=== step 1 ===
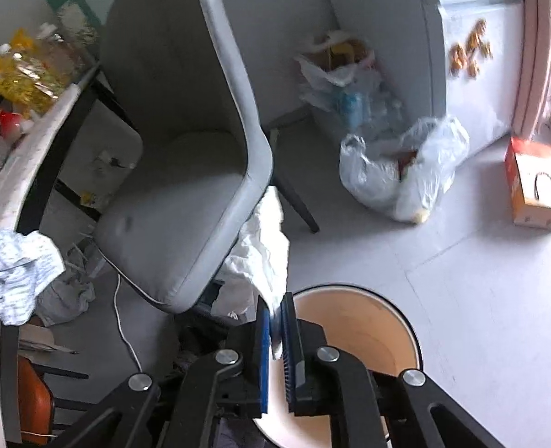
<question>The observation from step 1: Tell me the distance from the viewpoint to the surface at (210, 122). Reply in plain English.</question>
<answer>That's 0.631 meters.</answer>
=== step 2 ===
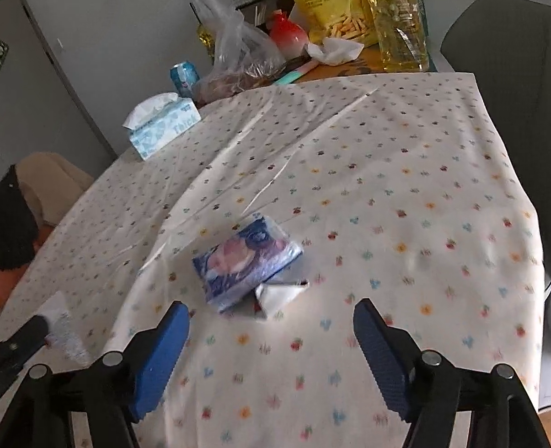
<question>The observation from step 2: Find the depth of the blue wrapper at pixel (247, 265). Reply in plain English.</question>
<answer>Somewhere near 0.188 meters.</answer>
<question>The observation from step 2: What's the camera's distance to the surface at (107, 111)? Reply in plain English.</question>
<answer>Estimated at 1.381 meters.</answer>
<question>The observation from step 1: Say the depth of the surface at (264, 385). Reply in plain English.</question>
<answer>The camera is 0.071 meters from the surface at (264, 385).</answer>
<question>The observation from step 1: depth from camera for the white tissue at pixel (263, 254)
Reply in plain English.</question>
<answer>About 0.126 meters from the camera.</answer>
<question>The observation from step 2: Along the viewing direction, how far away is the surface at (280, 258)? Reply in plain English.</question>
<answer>Roughly 0.188 meters from the viewpoint.</answer>
